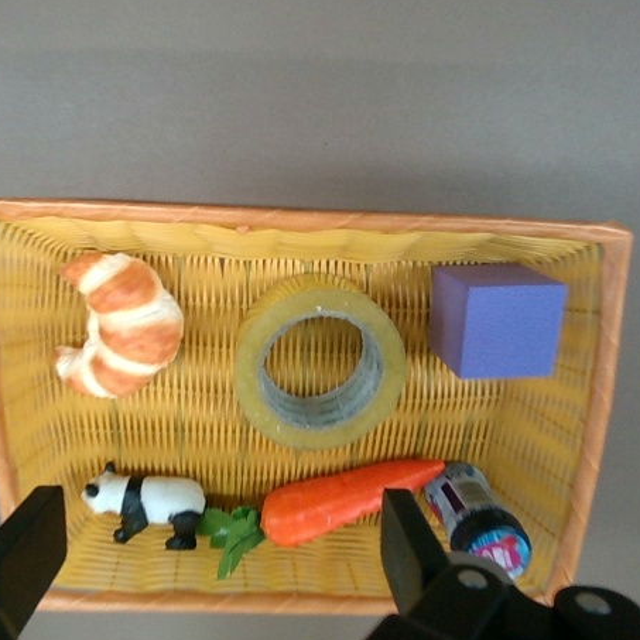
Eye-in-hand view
What is the forward (approach-axis) distance from the jaw tips to the tape seen at column 329, row 420 in meters? Round it. Answer in JSON.
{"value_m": 0.21}
What lateral offset do the fingertips have to make up to be aligned with the tape seen at column 329, row 420 in meters? Round it. Answer in JSON. Count right as positive.
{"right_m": 0.06}
